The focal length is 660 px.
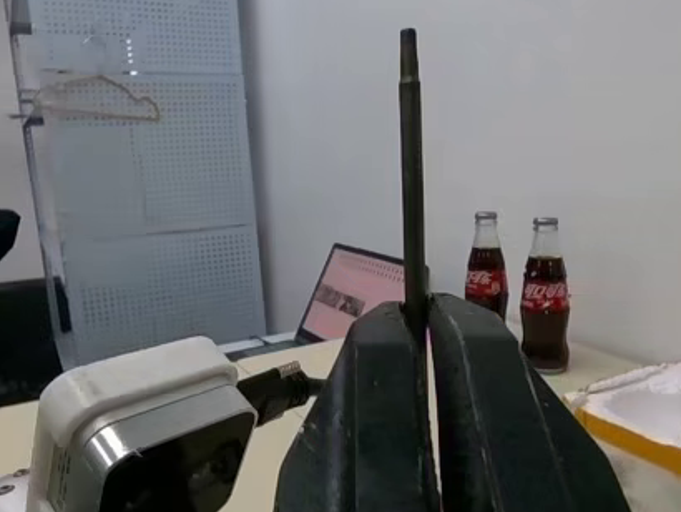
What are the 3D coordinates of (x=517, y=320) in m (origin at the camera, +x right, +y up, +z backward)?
(0.240, -0.086, -0.873)

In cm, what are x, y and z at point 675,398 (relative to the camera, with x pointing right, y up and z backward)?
(22.7, -9.6, -43.3)

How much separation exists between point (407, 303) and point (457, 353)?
20mm

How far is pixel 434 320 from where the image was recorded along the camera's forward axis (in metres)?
0.09

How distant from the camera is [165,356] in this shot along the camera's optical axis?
0.561ft

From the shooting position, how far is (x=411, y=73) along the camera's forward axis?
0.332 ft

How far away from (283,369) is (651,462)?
0.864ft

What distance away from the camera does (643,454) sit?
371 millimetres

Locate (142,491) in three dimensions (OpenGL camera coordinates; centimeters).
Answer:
(-4.7, -5.6, -15.5)

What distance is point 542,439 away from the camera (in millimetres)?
65

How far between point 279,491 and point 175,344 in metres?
0.12

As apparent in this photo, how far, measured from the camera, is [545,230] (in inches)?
28.26

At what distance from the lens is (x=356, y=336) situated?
8.2 cm

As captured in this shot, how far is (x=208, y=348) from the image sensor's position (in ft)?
0.58

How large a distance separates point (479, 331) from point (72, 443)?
0.367 ft

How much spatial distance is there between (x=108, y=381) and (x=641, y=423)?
0.36 m

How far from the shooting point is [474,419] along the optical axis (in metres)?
0.07
